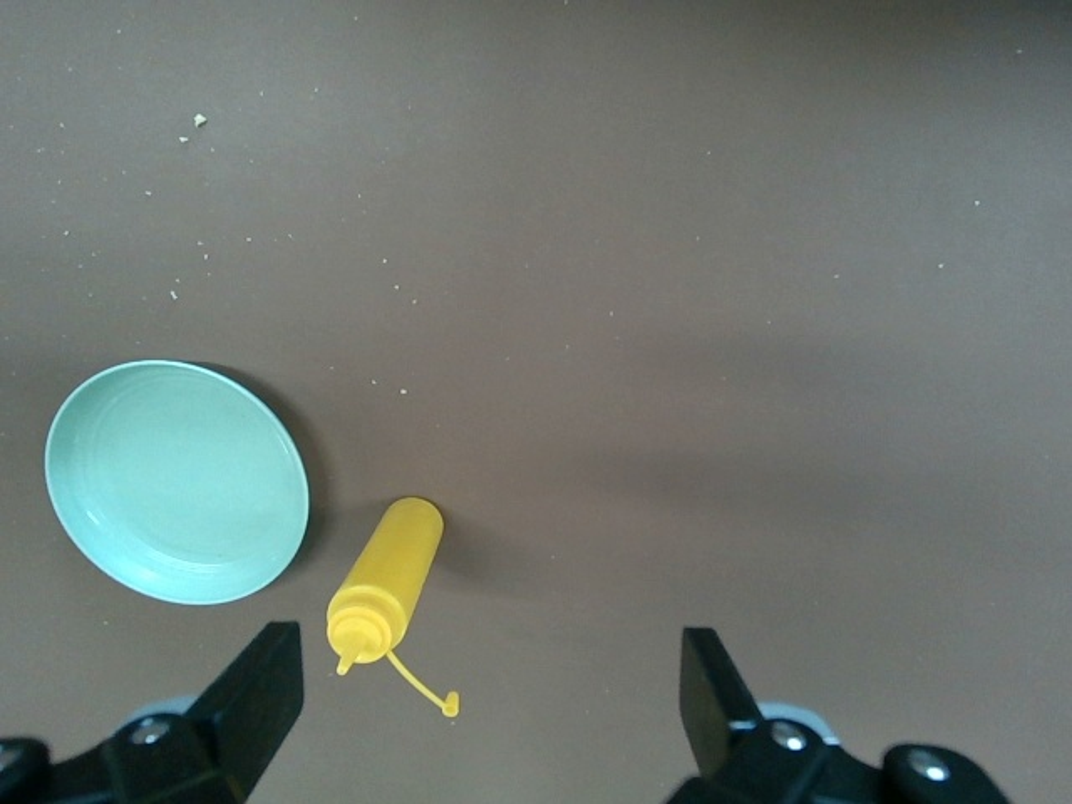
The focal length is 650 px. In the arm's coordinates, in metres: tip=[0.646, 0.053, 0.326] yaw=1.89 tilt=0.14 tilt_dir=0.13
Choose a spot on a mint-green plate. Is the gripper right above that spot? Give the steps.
Mint-green plate: at (176, 476)
Where the gripper would land: (532, 376)
Gap right in the picture ≈ -0.281 m
Gap up in the picture ≈ -0.078 m
Picture right, in the arm's axes = (cos(yaw), sin(yaw)) = (cos(1.89), sin(1.89)) = (-0.314, 0.949)
Picture up, in the arm's axes = (-sin(yaw), cos(yaw)) = (-0.949, -0.314)
Move = gap right × picture right + gap up × picture up = -0.281 × (-0.314, 0.949) + (-0.078) × (-0.949, -0.314) = (0.162, -0.242) m
Target = tip + move = (0.646, 0.053) + (0.162, -0.242) = (0.808, -0.189) m
Length of the move = √(0.162² + (-0.242)²) = 0.291 m
Lined up (within 0.02 m)? 0.291 ≥ 0.02, so no
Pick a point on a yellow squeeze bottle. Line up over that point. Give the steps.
Yellow squeeze bottle: at (371, 610)
Where the gripper would land: (532, 376)
Gap right in the picture ≈ -0.091 m
Gap up in the picture ≈ -0.107 m
Picture right, in the arm's axes = (cos(yaw), sin(yaw)) = (cos(1.89), sin(1.89)) = (-0.314, 0.949)
Picture up, in the arm's axes = (-sin(yaw), cos(yaw)) = (-0.949, -0.314)
Move = gap right × picture right + gap up × picture up = -0.091 × (-0.314, 0.949) + (-0.107) × (-0.949, -0.314) = (0.130, -0.053) m
Target = tip + move = (0.646, 0.053) + (0.130, -0.053) = (0.776, 0.000) m
Length of the move = √(0.130² + (-0.053)²) = 0.140 m
Lined up to begin with (within 0.02 m)? 0.140 ≥ 0.02, so no
